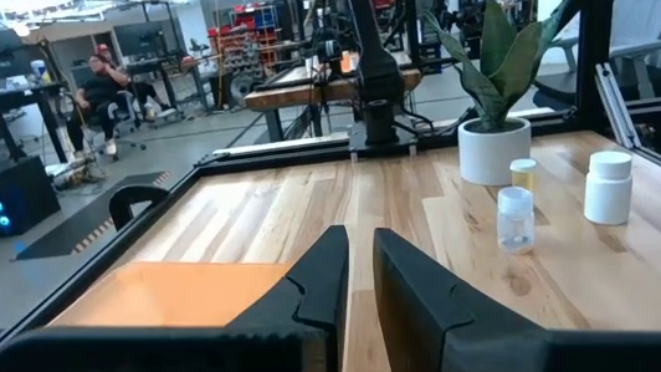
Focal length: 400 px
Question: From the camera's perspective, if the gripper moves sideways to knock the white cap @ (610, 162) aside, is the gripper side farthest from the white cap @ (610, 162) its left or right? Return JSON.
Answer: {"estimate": "left"}

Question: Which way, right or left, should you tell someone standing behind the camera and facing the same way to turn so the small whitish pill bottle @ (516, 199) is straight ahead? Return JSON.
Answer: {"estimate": "right"}

